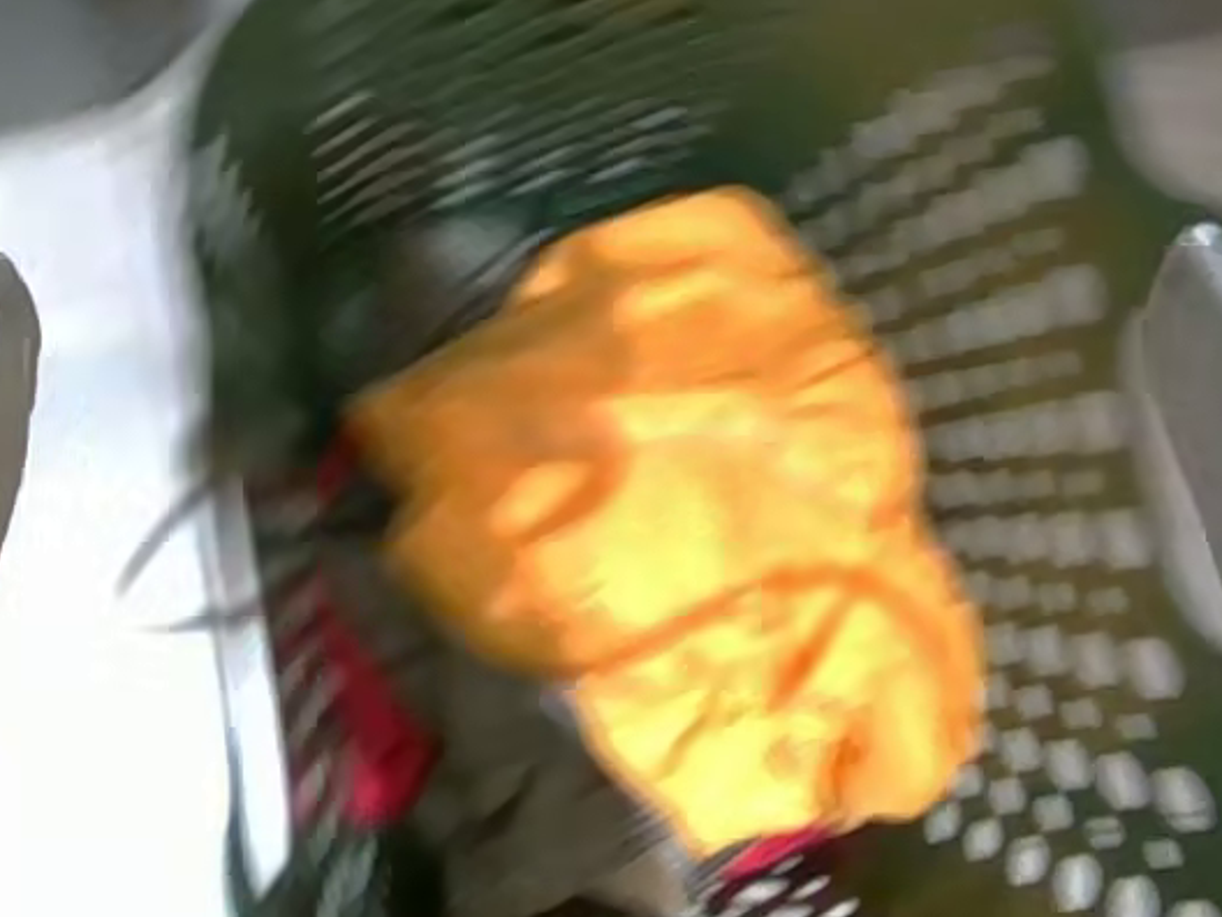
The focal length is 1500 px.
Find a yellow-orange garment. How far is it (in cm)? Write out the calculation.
Position in the image: (644, 450)
Edge pixels: (512, 297), (915, 811)
Span in the image = √((915 − 512)² + (811 − 297)²) = 653 px
Real span ≈ 23.9 cm
Distance = focal length × real span / span in the image = 1500 × 23.9 / 653 = 54.9 cm
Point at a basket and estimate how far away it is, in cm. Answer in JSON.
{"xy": [799, 28], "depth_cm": 52.2}
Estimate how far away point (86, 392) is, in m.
0.699
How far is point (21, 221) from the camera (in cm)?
70.8
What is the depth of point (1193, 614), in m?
0.416
